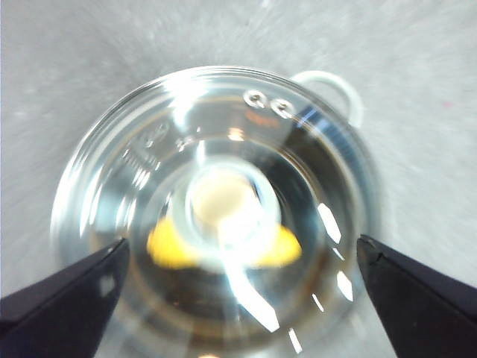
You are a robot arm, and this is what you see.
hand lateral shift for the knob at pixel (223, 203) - 1.2 cm left
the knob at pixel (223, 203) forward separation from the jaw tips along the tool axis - 6.2 cm
